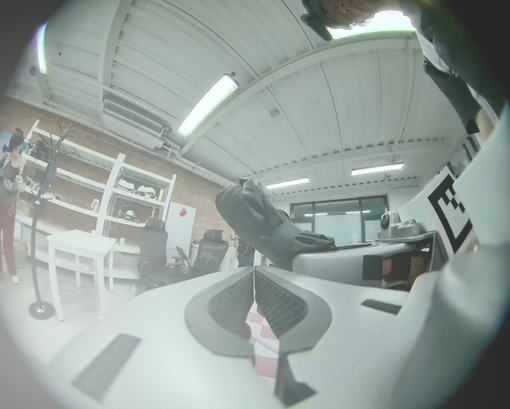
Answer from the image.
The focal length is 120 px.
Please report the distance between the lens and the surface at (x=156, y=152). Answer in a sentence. From the look of it, the surface at (x=156, y=152) is 2.06 metres from the camera.
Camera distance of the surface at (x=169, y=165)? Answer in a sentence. From the viewpoint of this photo, the surface at (x=169, y=165) is 2.41 metres away.
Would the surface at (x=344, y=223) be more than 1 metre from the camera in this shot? yep
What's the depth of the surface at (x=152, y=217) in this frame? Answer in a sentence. The range from the camera to the surface at (x=152, y=217) is 1.67 metres.
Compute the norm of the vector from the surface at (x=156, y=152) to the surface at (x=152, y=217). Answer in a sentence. The surface at (x=156, y=152) and the surface at (x=152, y=217) are 1.48 metres apart.
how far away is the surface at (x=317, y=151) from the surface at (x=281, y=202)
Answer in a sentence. Taking depth into account, the surface at (x=281, y=202) and the surface at (x=317, y=151) are 2.85 metres apart.
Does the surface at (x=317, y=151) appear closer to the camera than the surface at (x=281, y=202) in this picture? yep
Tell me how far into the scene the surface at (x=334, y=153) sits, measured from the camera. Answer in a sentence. The estimated depth of the surface at (x=334, y=153) from the camera is 2.21 metres.
